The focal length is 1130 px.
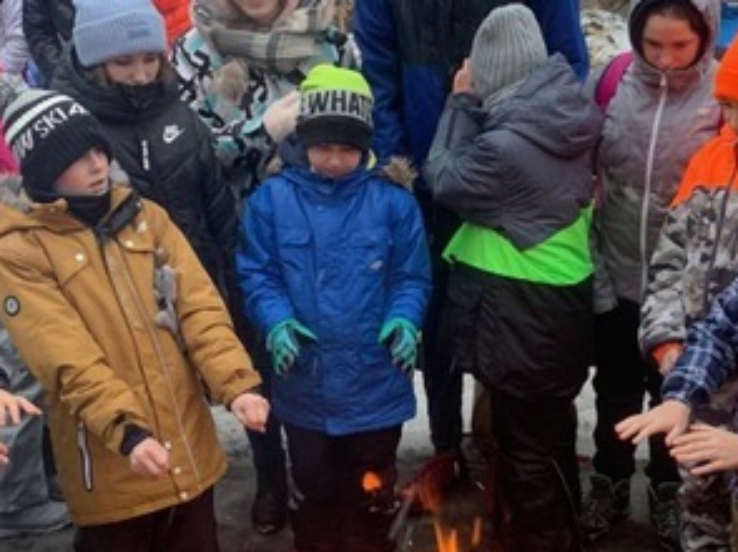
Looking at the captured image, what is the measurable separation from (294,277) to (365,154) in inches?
21.7

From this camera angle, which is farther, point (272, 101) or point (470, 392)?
point (470, 392)

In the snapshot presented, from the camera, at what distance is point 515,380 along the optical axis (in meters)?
4.52

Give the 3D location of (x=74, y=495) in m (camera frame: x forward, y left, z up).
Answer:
(4.05, 1.03, -0.78)

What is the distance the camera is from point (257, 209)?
14.7 feet

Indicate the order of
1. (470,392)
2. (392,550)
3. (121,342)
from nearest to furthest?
(121,342)
(392,550)
(470,392)

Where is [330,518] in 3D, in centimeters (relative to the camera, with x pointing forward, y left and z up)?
(471, 16, -102)

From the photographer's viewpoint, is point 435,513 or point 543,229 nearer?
point 543,229

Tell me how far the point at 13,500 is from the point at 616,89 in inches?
132

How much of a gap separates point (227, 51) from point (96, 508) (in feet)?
6.98

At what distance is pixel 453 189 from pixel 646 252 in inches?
33.6

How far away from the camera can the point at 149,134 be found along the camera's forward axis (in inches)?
182

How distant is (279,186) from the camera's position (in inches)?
176

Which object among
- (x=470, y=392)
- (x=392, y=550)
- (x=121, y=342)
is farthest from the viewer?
(x=470, y=392)

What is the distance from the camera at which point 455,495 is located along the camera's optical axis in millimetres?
5453

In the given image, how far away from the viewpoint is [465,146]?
4.57m

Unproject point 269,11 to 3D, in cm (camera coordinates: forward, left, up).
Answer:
(507, 41, 112)

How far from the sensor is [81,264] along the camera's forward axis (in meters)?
3.95

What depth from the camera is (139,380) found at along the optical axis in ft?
13.2

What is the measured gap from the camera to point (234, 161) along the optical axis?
5064 millimetres

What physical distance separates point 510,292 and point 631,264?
59 centimetres

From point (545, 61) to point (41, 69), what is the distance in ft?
10.8
